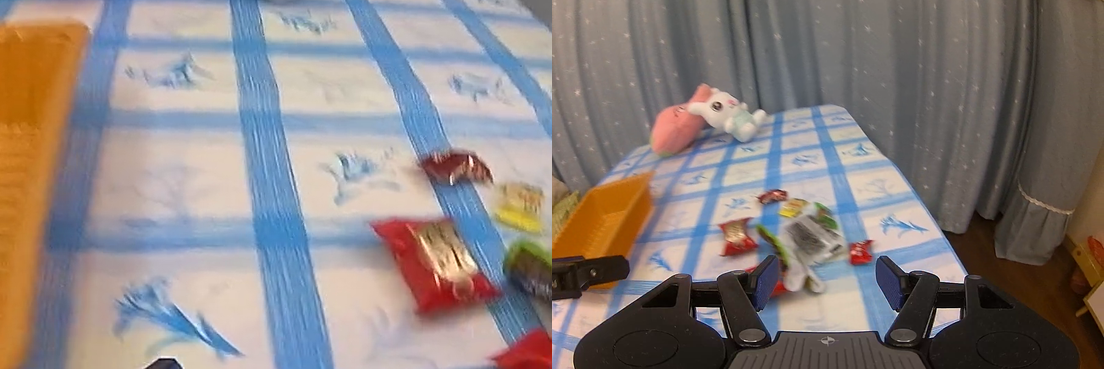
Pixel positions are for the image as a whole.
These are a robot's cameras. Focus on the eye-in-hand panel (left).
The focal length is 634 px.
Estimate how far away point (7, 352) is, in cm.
17.7
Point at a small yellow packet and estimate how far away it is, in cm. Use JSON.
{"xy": [521, 202], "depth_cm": 39.2}
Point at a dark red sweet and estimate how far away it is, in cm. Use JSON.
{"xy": [455, 165], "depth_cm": 40.1}
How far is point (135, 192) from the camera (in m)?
0.347
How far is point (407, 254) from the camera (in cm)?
32.2
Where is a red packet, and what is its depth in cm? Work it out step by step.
Position in the image: (432, 263)
Endpoints: (402, 277), (465, 243)
Size in the image = sqrt((465 - 402)**2 + (277 - 243)**2) = 72 px
Actual size ~ 3.7 cm
Depth = focal length * actual size / size in the image = 634 * 3.7 / 72 = 32.6 cm
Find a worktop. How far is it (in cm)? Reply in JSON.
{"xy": [302, 153], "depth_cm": 40.4}
